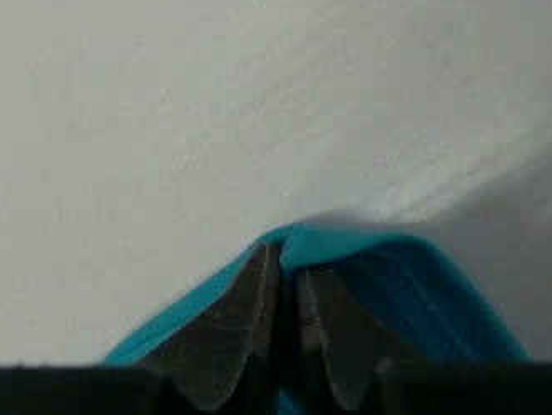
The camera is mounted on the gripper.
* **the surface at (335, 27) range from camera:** 147 mm.
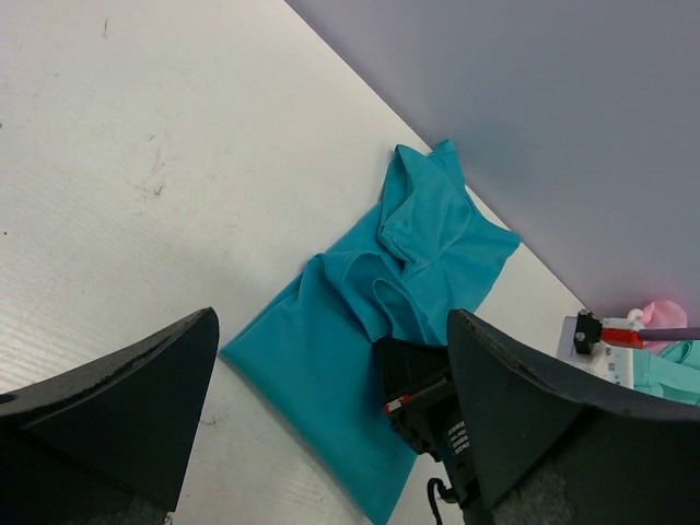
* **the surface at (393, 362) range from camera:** 348 mm.
